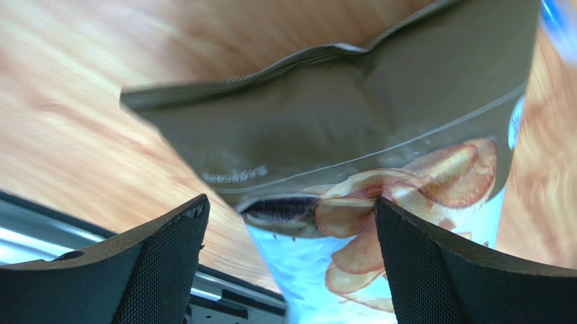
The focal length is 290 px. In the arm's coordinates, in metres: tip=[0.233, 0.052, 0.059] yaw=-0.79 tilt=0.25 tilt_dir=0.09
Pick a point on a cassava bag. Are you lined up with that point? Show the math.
Cassava bag: at (355, 124)
Going straight down, the gripper lands at: (291, 202)
Gap right in the image ~ 0.026 m
Gap up in the image ~ 0.047 m
Image right, in the arm's axes = (cos(yaw), sin(yaw)) = (cos(-0.79), sin(-0.79)) = (0.704, -0.710)
Image up, in the arm's axes = (-sin(yaw), cos(yaw)) = (0.710, 0.704)
Move = gap right * image right + gap up * image up = 0.026 * (0.704, -0.710) + 0.047 * (0.710, 0.704) = (0.052, 0.015) m
Goal = tip + move = (0.233, 0.052) + (0.052, 0.015) = (0.285, 0.067) m
Length of the move = sqrt(0.052**2 + 0.015**2) = 0.054 m
Lined up (within 0.02 m)? 0.054 >= 0.02, so no
